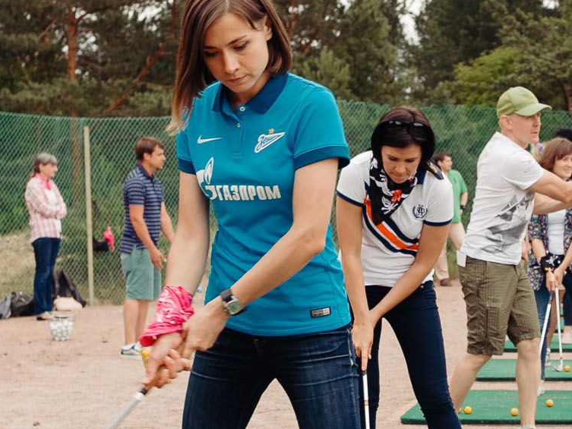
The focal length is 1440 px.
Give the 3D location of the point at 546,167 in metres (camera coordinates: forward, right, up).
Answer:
(8.75, 1.58, 0.29)

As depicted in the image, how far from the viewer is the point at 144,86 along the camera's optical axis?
1407 inches

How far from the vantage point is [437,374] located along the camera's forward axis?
6.20m

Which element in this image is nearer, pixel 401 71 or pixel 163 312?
pixel 163 312

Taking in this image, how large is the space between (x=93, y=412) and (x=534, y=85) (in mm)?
44670

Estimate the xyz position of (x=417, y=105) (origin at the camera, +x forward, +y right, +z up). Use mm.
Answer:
(47720, 4320, 3595)

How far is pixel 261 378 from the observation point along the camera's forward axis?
4.01m

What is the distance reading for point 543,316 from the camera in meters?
10.9

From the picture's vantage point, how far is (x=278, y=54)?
12.9 ft

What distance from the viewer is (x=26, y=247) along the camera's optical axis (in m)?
20.2

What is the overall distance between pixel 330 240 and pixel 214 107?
48 centimetres

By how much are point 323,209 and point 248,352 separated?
47 cm

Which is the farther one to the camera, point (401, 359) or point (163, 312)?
point (401, 359)

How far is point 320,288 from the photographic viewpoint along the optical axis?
3.91 meters

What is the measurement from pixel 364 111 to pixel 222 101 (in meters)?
17.6

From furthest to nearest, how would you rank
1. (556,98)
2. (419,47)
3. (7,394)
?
(419,47) → (556,98) → (7,394)

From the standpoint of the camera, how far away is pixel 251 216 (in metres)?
3.92

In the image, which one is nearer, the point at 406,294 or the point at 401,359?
the point at 406,294

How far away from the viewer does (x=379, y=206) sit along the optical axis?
20.5 ft

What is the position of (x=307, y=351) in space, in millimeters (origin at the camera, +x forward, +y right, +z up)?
(3893, 56, -369)

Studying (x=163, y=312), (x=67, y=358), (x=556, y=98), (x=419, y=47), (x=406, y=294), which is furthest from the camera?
(x=419, y=47)

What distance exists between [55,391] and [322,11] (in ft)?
95.9

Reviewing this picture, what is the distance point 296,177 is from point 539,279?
6.75 metres
